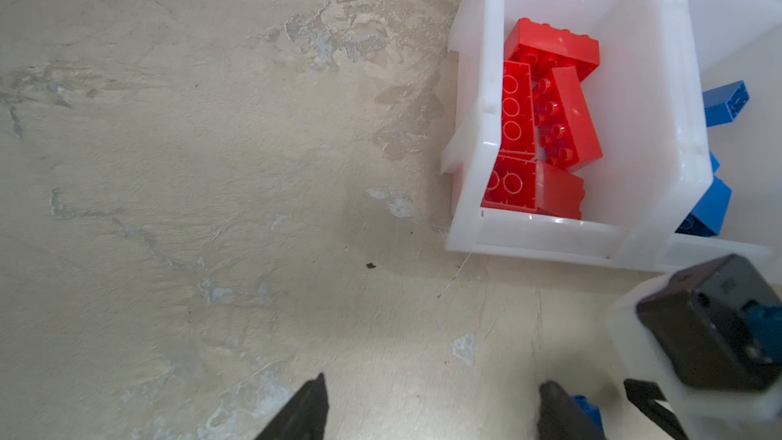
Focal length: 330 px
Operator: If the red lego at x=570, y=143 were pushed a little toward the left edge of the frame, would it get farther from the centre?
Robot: no
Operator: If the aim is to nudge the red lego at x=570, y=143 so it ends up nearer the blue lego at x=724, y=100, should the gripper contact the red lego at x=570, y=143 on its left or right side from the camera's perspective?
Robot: left
